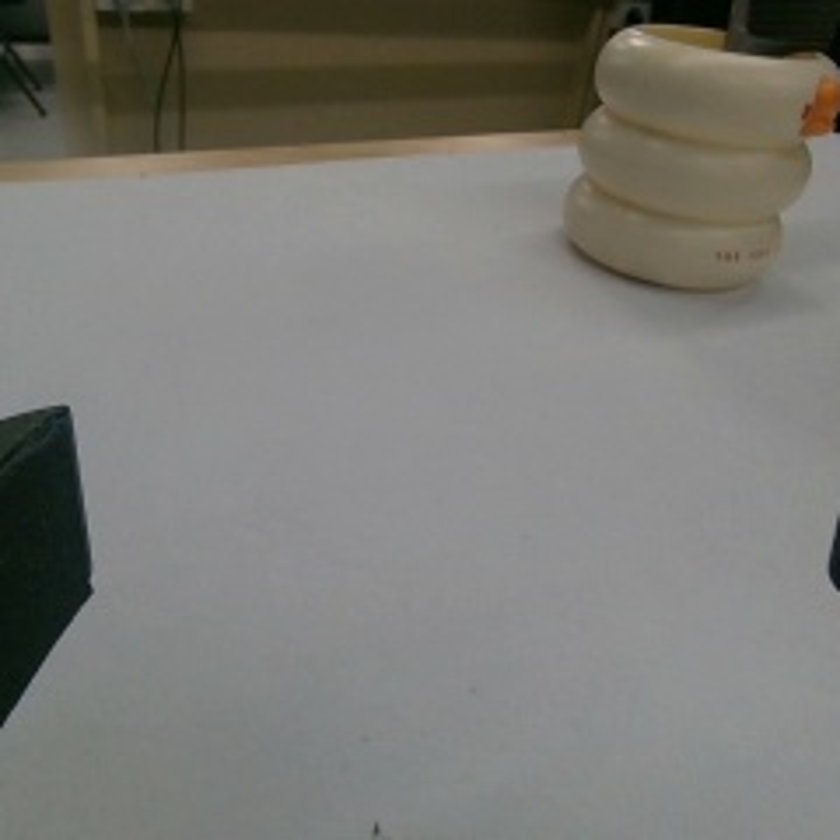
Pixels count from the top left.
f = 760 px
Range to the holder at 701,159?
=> approximately 31.5 cm
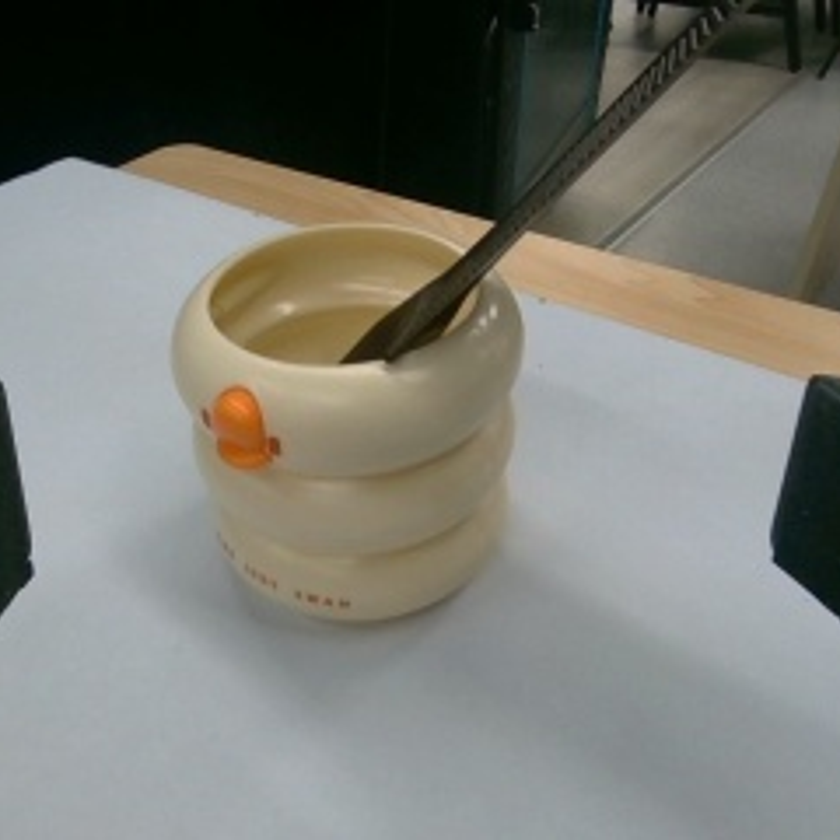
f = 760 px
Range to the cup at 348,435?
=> approximately 19.2 cm
